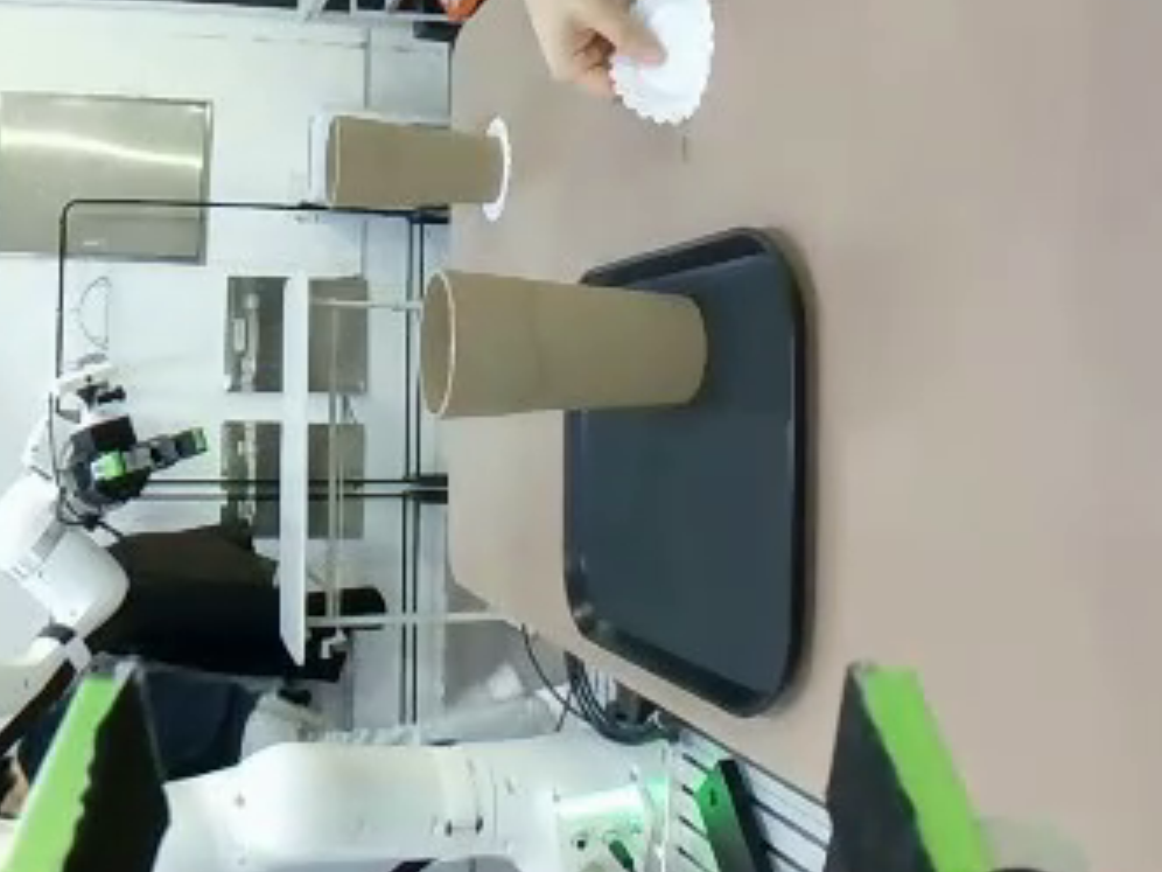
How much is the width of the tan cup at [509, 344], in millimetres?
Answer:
70 mm.
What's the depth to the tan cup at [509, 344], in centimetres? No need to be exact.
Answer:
69 cm.
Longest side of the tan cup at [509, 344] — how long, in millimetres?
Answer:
169 mm.
